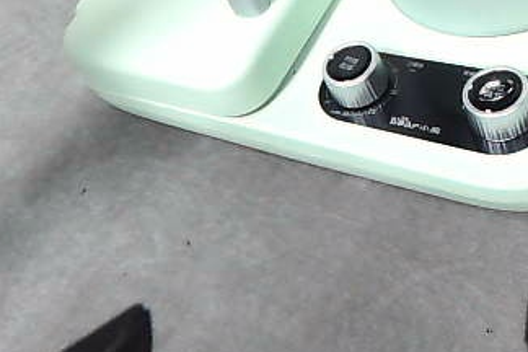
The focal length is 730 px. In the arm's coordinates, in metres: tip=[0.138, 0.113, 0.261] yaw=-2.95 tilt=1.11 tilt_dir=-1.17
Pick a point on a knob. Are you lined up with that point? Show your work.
Knob: at (496, 95)
Going straight down, the gripper lands: below the image
Error right in the image ≈ 0.015 m
Error up in the image ≈ 0.194 m
Image right, in the arm's axes = (cos(yaw), sin(yaw)) = (cos(-2.95), sin(-2.95)) = (-0.982, -0.190)
Image up, in the arm's axes = (-sin(yaw), cos(yaw)) = (0.190, -0.982)
Move = error right × image right + error up × image up = 0.015 × (-0.982, -0.190) + 0.194 × (0.190, -0.982) = (0.022, -0.193) m
Goal = tip + move = (0.138, 0.113) + (0.022, -0.193) = (0.160, -0.080) m
Distance to move = √(0.022² + (-0.193)²) = 0.194 m
Lined up (within 0.02 m)? 0.194 ≥ 0.02, so no
